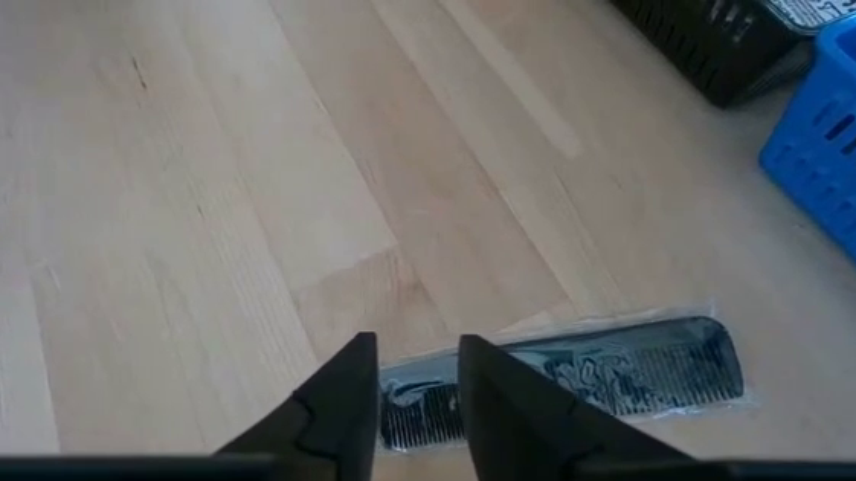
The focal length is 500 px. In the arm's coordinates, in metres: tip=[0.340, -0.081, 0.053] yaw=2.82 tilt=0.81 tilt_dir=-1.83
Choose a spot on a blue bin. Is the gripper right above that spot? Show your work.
Blue bin: pixel (814, 153)
Going straight down, the gripper lands at: (418, 410)
Offset right in the image ≈ 0.145 m
Offset up in the image ≈ 0.086 m
Image right, in the arm's axes = (cos(yaw), sin(yaw)) = (cos(2.82), sin(2.82)) = (-0.949, 0.316)
Image up, in the arm's axes = (-sin(yaw), cos(yaw)) = (-0.316, -0.949)
Move = offset right × image right + offset up × image up = 0.145 × (-0.949, 0.316) + 0.086 × (-0.316, -0.949) = (-0.165, -0.036) m
Target = tip + move = (0.340, -0.081) + (-0.165, -0.036) = (0.175, -0.117) m
Distance to move = √((-0.165)² + (-0.036)²) = 0.169 m
Lined up (within 0.02 m)? 0.169 ≥ 0.02, so no
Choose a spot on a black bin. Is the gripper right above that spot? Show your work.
Black bin: pixel (736, 43)
Going straight down, the gripper lands at: (418, 410)
Offset right in the image ≈ 0.126 m
Offset up in the image ≈ 0.132 m
Image right, in the arm's axes = (cos(yaw), sin(yaw)) = (cos(2.82), sin(2.82)) = (-0.949, 0.316)
Image up, in the arm's axes = (-sin(yaw), cos(yaw)) = (-0.316, -0.949)
Move = offset right × image right + offset up × image up = 0.126 × (-0.949, 0.316) + 0.132 × (-0.316, -0.949) = (-0.161, -0.085) m
Target = tip + move = (0.340, -0.081) + (-0.161, -0.085) = (0.179, -0.166) m
Distance to move = √((-0.161)² + (-0.085)²) = 0.182 m
Lined up (within 0.02 m)? 0.182 ≥ 0.02, so no
